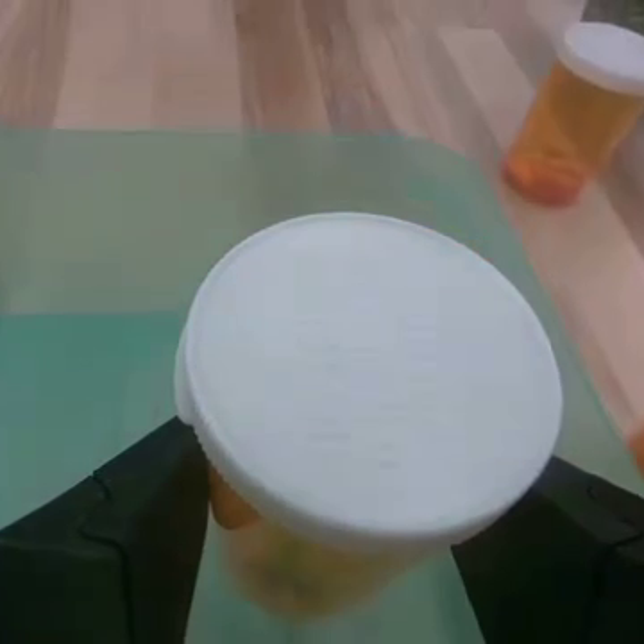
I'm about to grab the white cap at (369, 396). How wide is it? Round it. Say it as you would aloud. Five centimetres
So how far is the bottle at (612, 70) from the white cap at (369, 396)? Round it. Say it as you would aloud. Twenty-two centimetres
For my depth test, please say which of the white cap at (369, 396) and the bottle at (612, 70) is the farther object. The bottle
